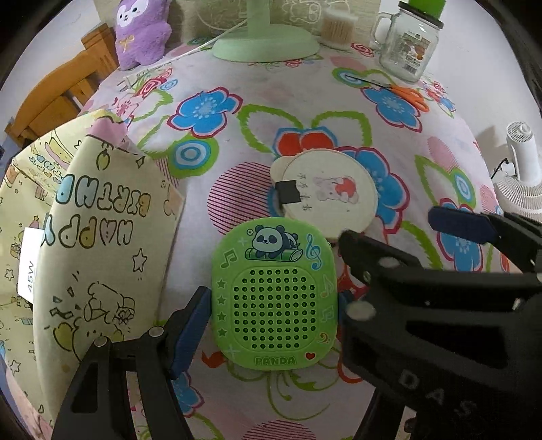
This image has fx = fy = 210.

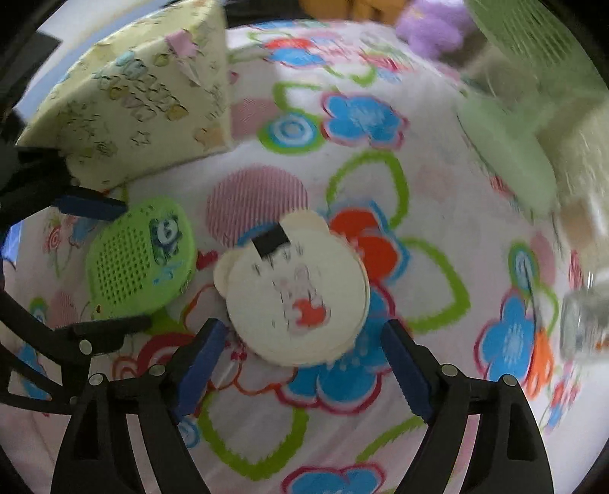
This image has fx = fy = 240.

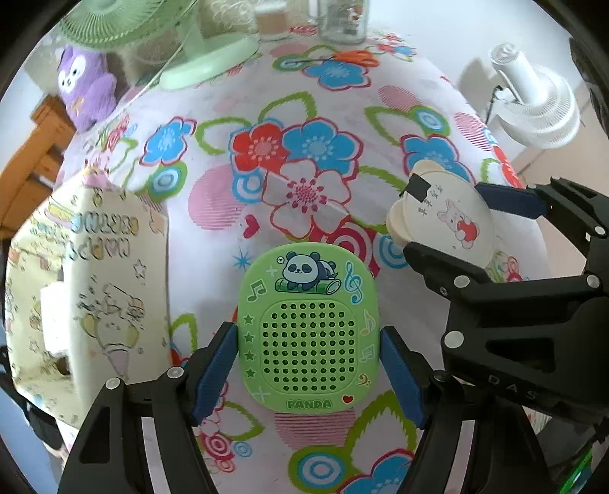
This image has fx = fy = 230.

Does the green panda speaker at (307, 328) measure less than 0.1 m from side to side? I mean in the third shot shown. yes
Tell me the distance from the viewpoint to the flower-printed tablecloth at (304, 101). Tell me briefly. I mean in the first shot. I'd estimate 0.180 m.
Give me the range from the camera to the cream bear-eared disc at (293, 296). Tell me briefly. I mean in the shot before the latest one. The cream bear-eared disc at (293, 296) sits about 0.114 m away.
